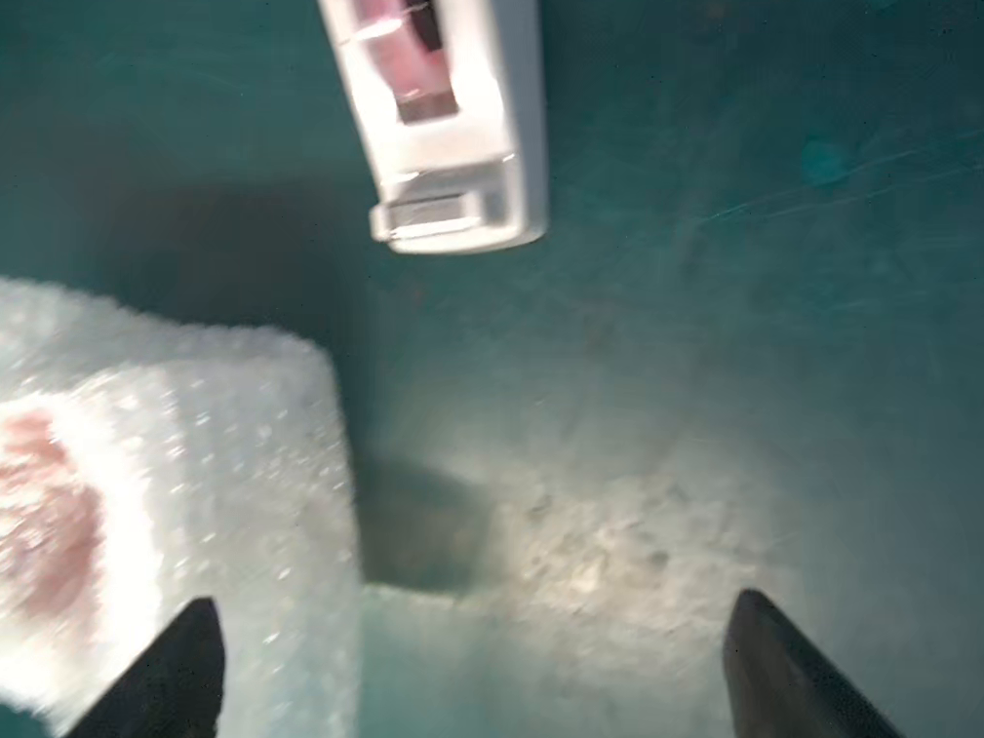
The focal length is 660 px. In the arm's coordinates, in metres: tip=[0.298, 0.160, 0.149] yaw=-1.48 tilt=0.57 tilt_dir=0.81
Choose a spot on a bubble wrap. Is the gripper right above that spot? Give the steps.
Bubble wrap: pixel (142, 458)
Where the gripper would land: (619, 427)
Offset right in the picture ≈ -0.123 m
Offset up in the picture ≈ -0.002 m
Picture right, in the arm's axes = (cos(yaw), sin(yaw)) = (cos(-1.48), sin(-1.48)) = (0.091, -0.996)
Picture up, in the arm's axes = (-sin(yaw), cos(yaw)) = (0.996, 0.091)
Move = offset right × picture right + offset up × picture up = -0.123 × (0.091, -0.996) + (-0.002) × (0.996, 0.091) = (-0.013, 0.122) m
New position = tip + move = (0.298, 0.160) + (-0.013, 0.122) = (0.285, 0.282) m
Distance to move = √((-0.013)² + 0.122²) = 0.123 m
Lined up (within 0.02 m)? 0.123 ≥ 0.02, so no
